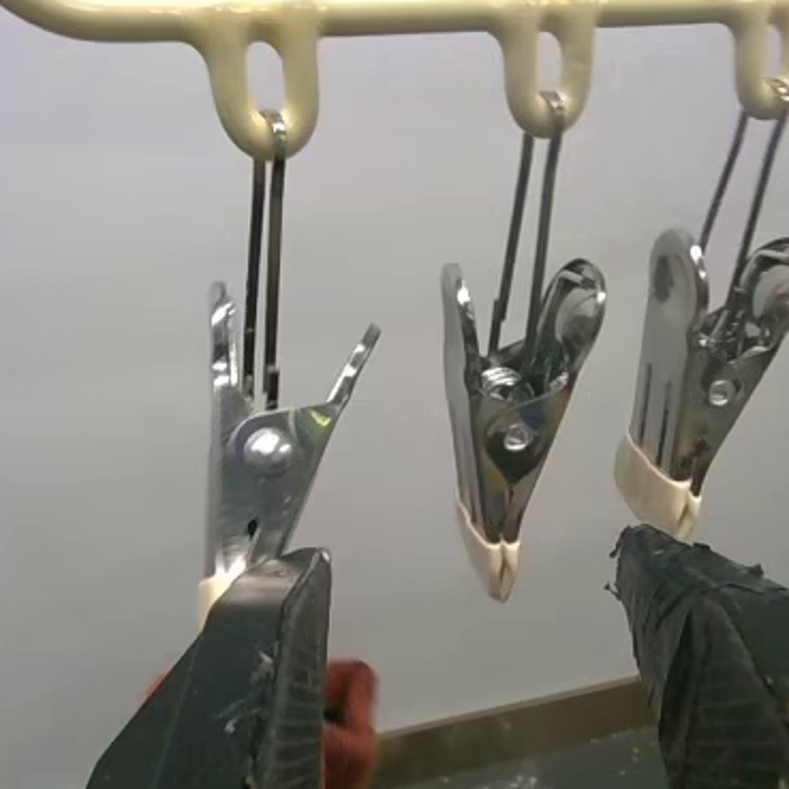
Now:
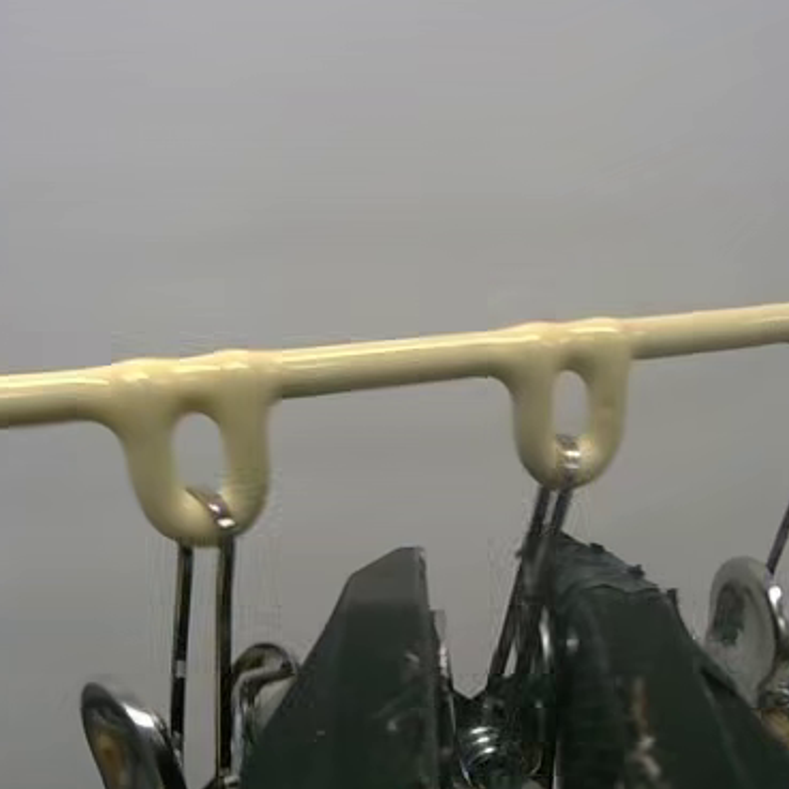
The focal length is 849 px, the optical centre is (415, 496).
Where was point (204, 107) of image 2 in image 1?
out of view
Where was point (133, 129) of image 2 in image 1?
out of view
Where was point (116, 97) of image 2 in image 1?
out of view
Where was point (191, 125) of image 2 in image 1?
out of view
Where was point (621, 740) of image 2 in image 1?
on the gripper
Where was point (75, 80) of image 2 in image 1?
out of view
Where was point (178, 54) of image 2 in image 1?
out of view
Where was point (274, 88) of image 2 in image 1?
out of view
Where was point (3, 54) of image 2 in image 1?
out of view
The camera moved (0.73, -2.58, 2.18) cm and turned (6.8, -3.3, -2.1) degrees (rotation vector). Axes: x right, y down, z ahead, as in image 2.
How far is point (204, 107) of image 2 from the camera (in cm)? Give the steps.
In image 1: out of view, so can't triangulate
Estimated depth ≈ 63.6 cm
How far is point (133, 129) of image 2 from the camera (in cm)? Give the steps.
In image 1: out of view, so can't triangulate
Estimated depth ≈ 62.6 cm
